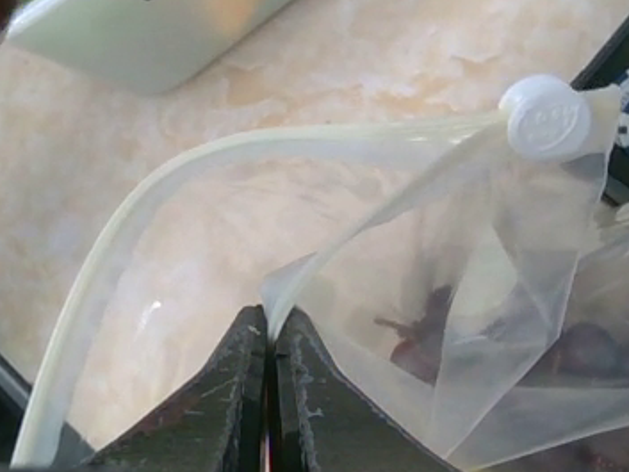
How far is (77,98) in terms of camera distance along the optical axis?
556mm

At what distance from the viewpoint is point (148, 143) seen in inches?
20.08

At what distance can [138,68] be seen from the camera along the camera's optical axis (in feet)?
1.523

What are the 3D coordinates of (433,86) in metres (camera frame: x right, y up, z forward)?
(0.064, 0.081, 0.417)

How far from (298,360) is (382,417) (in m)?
0.022

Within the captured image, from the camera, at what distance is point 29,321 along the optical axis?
0.531 m

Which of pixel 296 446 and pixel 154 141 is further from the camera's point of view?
pixel 154 141

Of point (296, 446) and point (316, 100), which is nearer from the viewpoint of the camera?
point (296, 446)

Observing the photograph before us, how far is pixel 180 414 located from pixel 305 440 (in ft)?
0.057

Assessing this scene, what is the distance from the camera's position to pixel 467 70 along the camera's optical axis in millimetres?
410

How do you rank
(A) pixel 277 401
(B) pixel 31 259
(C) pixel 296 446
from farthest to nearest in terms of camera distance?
(B) pixel 31 259
(A) pixel 277 401
(C) pixel 296 446

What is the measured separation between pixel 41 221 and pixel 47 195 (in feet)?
0.064

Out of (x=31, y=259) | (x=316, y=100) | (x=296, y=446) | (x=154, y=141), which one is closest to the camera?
(x=296, y=446)

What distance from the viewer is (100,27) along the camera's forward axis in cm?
40.9

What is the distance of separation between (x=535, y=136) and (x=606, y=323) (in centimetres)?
14.8

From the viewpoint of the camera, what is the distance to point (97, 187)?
526 millimetres

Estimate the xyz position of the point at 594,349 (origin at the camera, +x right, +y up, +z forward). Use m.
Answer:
(0.097, -0.040, 0.272)

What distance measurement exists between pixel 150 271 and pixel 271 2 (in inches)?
7.18

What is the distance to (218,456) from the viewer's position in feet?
0.256

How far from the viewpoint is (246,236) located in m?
0.457

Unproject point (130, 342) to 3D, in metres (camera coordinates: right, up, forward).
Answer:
(-0.115, -0.067, 0.481)

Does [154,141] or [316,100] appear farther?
[154,141]
